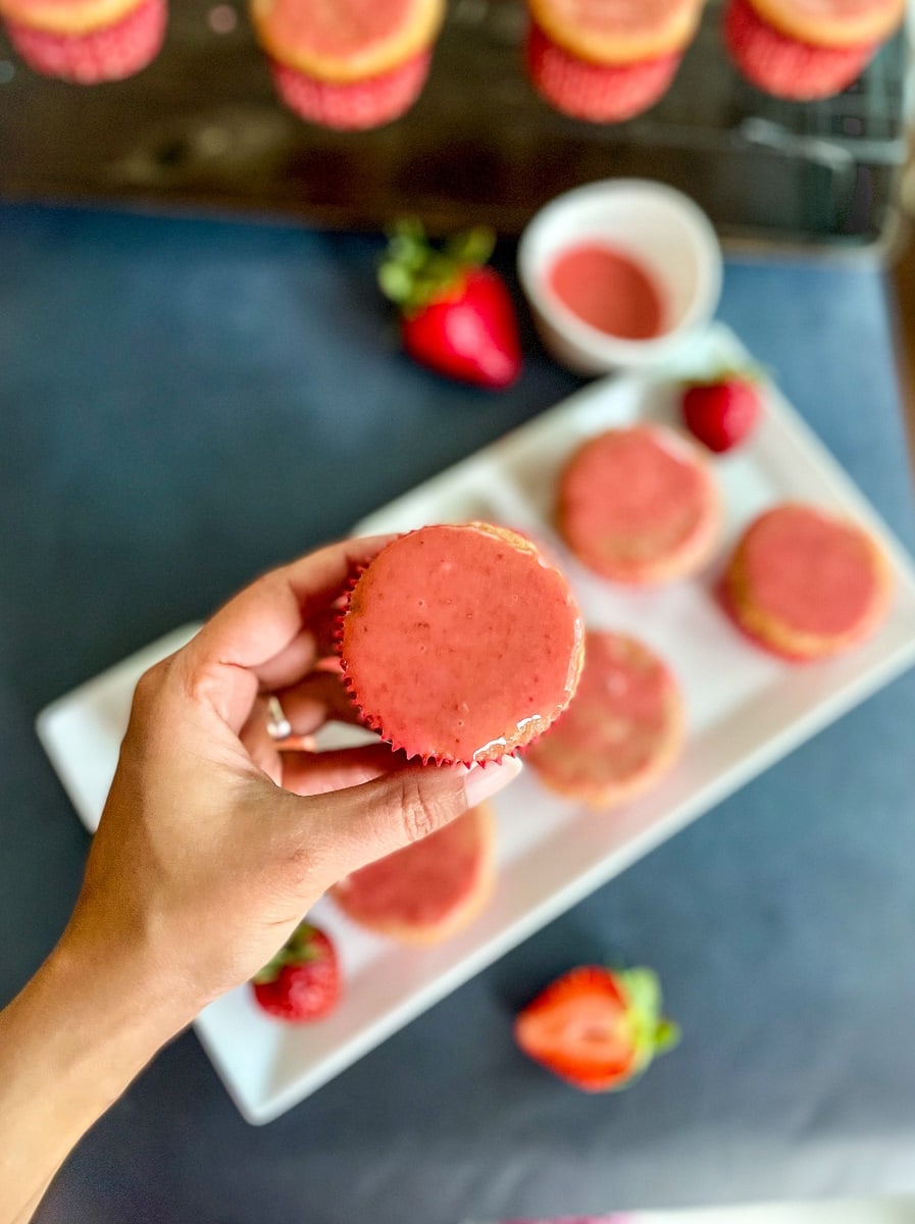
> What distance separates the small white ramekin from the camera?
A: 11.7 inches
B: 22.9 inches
B
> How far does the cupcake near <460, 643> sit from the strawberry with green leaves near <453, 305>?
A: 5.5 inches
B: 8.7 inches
B
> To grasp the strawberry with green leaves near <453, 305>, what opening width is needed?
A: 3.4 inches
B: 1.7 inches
B
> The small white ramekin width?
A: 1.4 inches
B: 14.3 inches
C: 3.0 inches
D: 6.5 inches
C
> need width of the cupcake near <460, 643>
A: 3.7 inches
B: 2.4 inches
B
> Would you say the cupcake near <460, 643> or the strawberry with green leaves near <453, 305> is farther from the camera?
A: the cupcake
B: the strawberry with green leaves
B
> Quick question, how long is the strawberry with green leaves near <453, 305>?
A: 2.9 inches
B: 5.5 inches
A
